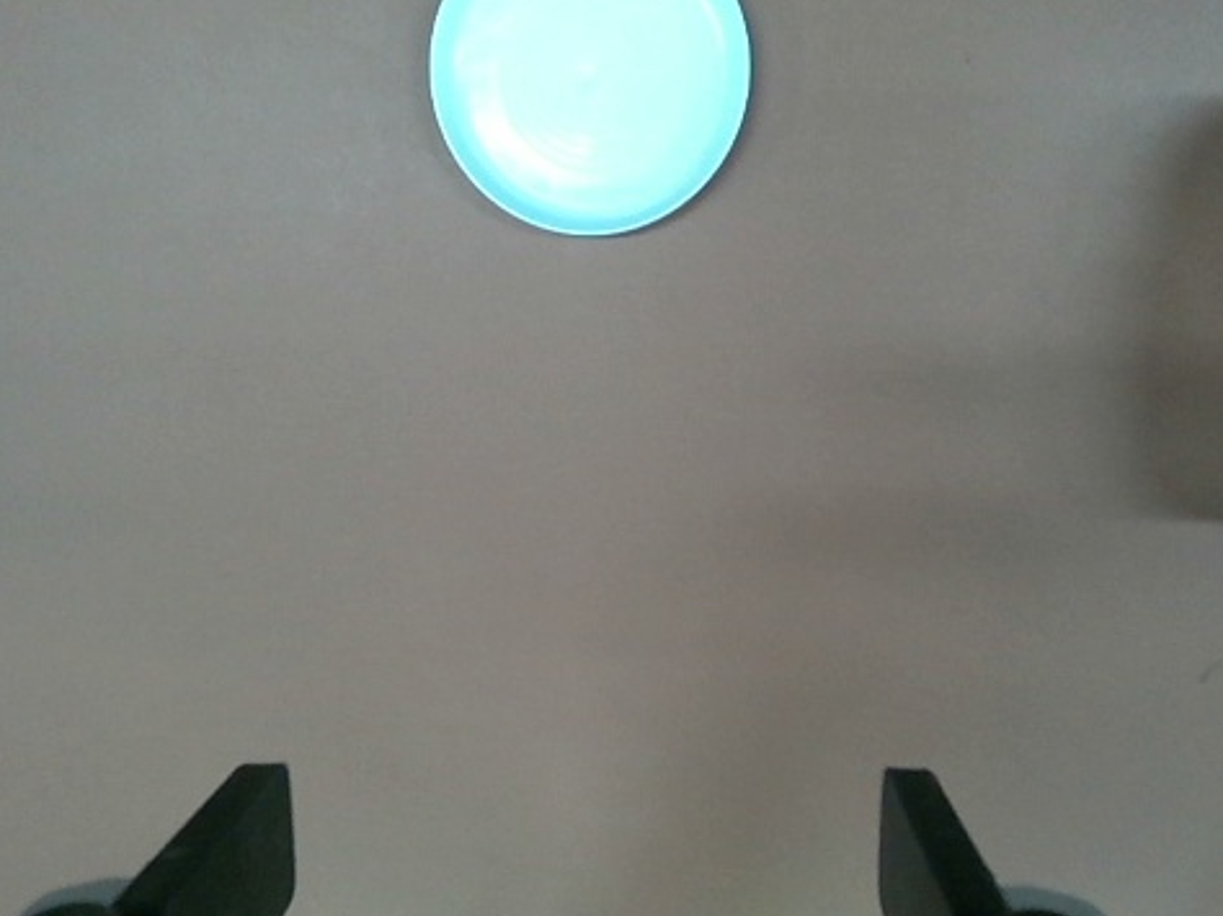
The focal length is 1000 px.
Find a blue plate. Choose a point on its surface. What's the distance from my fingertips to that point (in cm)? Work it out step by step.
Where the fingertips would meet: pixel (585, 825), depth ~ 16.4 cm
Blue plate: pixel (592, 34), depth ~ 58.2 cm
Forward = object depth - fingertip depth = 58.2 - 16.4 = 41.8 cm
Right of the fingertips ~ -2.2 cm
Down from the fingertips ~ -30.3 cm
Straight-line distance = sqrt(forward**2 + right**2 + down**2) = sqrt(41.8**2 + (-2.2)**2 + (-30.3)**2) = 51.7 cm
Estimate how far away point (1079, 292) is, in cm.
60.7
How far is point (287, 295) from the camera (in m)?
0.626
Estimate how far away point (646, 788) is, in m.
0.686
